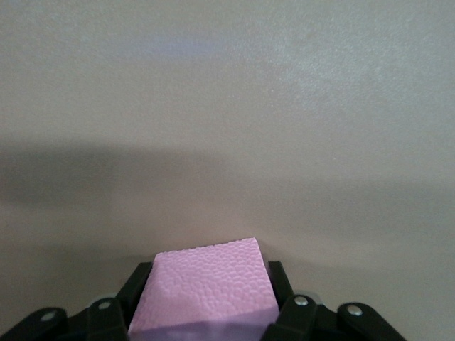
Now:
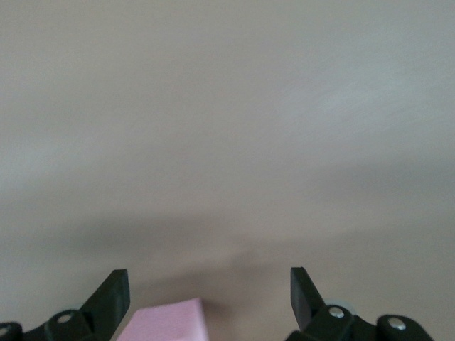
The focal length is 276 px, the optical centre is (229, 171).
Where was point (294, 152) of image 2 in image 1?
out of view
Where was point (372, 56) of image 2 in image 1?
out of view
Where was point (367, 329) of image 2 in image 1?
on the gripper
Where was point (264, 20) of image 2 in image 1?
out of view
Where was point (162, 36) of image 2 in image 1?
out of view
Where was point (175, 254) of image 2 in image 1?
out of view
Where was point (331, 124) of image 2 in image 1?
out of view
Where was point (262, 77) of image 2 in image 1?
out of view
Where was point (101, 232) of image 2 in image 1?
out of view
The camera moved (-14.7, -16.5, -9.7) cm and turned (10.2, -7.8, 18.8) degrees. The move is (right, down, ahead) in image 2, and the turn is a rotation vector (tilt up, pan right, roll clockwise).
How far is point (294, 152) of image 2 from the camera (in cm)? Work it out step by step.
In image 1: out of view, so can't triangulate
Depth by eye ≈ 24.7 cm
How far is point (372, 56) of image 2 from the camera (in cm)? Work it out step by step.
In image 1: out of view, so can't triangulate
Depth by eye ≈ 24.3 cm
